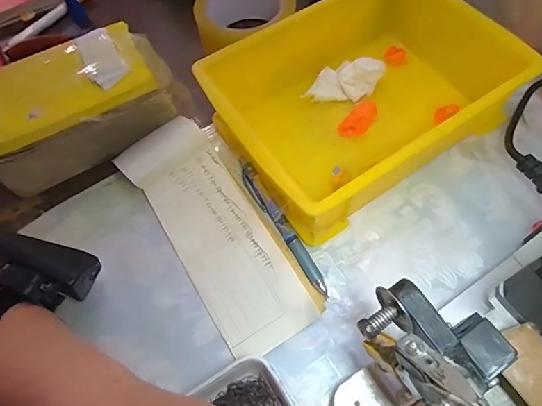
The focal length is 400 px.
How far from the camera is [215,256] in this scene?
33.4cm

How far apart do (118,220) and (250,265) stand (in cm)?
12.8

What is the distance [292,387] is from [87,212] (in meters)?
0.234

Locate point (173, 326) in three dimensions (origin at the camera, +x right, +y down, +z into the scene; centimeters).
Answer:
(-7.5, 9.5, 31.3)

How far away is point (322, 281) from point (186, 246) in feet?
0.384

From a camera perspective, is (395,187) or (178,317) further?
(395,187)

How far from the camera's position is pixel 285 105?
15.73 inches

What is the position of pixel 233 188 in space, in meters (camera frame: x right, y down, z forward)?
(-0.033, -0.013, 0.363)

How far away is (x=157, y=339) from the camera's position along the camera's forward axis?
1.017 ft

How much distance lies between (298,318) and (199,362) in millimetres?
79

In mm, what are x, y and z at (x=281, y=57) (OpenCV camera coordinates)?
(9, -136, 376)

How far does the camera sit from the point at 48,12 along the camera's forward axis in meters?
0.519

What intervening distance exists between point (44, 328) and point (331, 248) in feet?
0.699

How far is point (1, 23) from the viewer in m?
0.525

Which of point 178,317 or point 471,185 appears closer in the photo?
point 178,317

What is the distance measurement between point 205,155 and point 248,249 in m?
0.099

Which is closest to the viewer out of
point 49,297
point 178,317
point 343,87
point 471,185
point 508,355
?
point 508,355

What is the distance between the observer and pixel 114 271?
13.38 inches

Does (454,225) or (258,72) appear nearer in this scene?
(454,225)

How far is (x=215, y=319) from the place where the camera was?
1.026ft

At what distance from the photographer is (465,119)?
0.984 feet

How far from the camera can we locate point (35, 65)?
334 millimetres

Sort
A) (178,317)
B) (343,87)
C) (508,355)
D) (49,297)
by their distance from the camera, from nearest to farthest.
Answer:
(508,355), (49,297), (178,317), (343,87)
